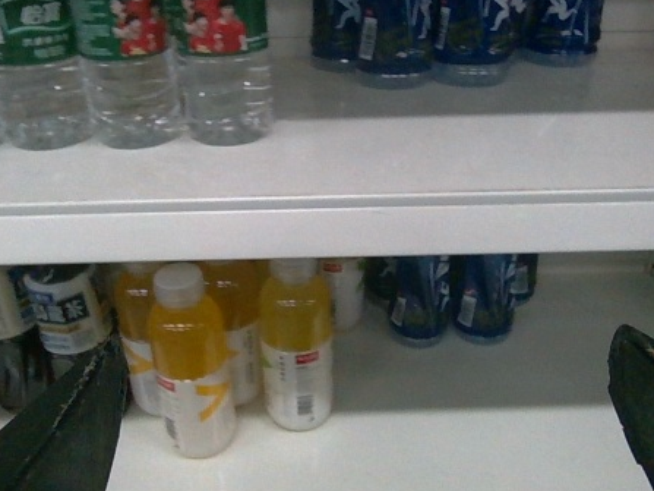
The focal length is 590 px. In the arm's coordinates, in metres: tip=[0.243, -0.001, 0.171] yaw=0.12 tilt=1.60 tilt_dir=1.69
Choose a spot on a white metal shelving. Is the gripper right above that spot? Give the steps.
White metal shelving: at (414, 181)
Going straight down, the gripper lands: below the image
Gap right in the image ≈ 0.056 m
Gap up in the image ≈ 0.253 m
Image right, in the arm's axes = (cos(yaw), sin(yaw)) = (cos(0.12), sin(0.12)) = (0.993, 0.120)
Image up, in the arm's axes = (-sin(yaw), cos(yaw)) = (-0.120, 0.993)
Move = gap right · image right + gap up · image up = 0.056 · (0.993, 0.120) + 0.253 · (-0.120, 0.993) = (0.025, 0.258) m
Goal = tip + move = (0.243, -0.001) + (0.025, 0.258) = (0.268, 0.257) m
Length of the move = √(0.025² + 0.258²) = 0.259 m
Lined up (within 0.02 m)? 0.259 ≥ 0.02, so no
